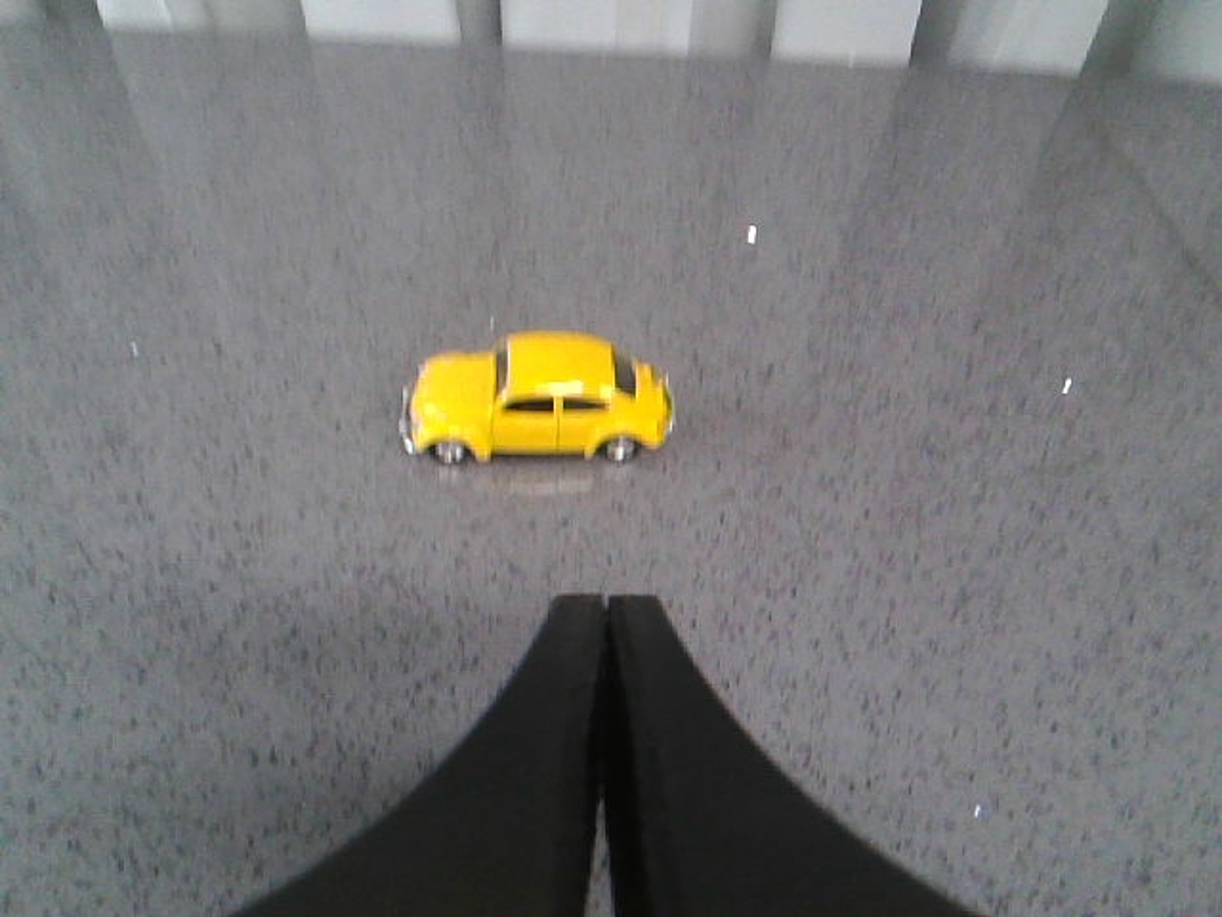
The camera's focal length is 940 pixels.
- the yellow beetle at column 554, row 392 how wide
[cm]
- My estimate is 5.0 centimetres.
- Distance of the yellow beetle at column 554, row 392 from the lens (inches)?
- Close to 14.4 inches.
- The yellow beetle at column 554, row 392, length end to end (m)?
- It measures roughly 0.109 metres.
